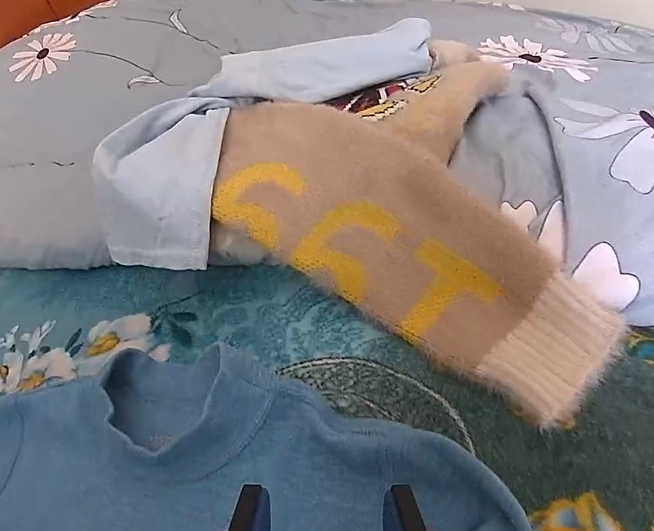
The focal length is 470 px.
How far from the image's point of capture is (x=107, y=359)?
1.017ft

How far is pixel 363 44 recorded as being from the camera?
415mm

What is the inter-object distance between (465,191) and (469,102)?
107mm

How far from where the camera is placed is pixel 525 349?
0.220 metres

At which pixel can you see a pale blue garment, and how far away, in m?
(310, 73), 0.394 m

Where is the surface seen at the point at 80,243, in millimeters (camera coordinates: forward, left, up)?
(407, 237, 33)

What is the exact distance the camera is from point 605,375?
20.7 centimetres

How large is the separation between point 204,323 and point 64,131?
0.633m

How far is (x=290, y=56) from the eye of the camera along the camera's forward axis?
0.410m

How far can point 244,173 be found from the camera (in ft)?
0.963

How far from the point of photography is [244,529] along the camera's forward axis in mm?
86

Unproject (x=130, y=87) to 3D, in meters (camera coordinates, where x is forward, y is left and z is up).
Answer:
(0.830, 0.384, 0.380)

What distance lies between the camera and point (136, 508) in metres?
0.205

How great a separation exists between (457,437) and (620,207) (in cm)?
17.1

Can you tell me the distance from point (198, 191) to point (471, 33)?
2.257 ft

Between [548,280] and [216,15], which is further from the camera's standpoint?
[216,15]

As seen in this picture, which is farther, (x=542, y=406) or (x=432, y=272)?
(x=432, y=272)

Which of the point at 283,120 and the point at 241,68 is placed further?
the point at 241,68
